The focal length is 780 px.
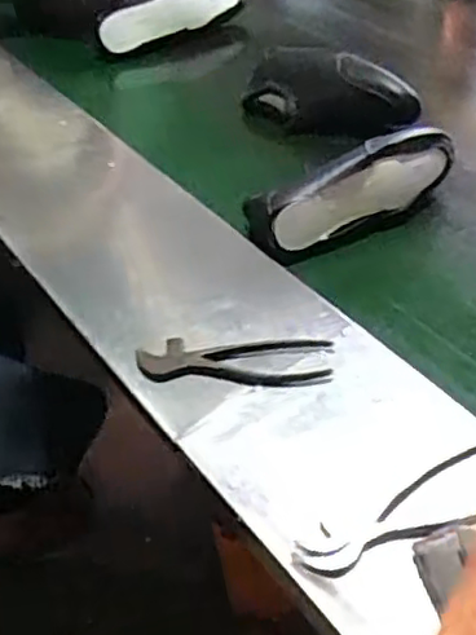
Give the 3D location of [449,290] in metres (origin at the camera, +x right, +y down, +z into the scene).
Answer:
(0.244, -0.031, 0.885)

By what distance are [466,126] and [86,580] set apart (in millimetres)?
1056

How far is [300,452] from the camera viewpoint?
0.715 meters

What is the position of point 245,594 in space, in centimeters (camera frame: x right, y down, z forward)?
(1.5, 48.4, 141.9)

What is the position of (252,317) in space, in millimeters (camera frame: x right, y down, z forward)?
(16, -1, 841)

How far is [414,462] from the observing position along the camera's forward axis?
2.256ft

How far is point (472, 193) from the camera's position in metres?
0.990

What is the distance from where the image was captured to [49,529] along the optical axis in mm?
1433

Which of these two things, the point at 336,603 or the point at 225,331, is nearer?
the point at 336,603

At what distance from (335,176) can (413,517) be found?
0.418 meters

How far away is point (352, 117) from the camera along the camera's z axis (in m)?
1.090

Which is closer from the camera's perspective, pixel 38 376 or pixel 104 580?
pixel 38 376

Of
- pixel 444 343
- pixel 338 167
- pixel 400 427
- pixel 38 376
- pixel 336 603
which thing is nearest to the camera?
pixel 336 603

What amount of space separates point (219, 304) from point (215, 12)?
0.793 meters

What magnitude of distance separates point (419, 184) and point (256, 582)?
2.624 feet

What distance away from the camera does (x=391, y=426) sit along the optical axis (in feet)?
2.357

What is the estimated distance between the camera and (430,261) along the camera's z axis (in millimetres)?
937

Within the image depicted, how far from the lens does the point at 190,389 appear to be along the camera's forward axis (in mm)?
783

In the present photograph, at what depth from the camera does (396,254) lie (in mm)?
942

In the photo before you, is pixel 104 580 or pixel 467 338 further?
pixel 104 580

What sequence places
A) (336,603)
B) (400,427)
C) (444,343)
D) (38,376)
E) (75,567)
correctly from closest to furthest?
(336,603)
(400,427)
(444,343)
(38,376)
(75,567)

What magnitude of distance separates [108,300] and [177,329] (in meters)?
0.131

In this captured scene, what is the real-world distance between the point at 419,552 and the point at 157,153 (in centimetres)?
69.6
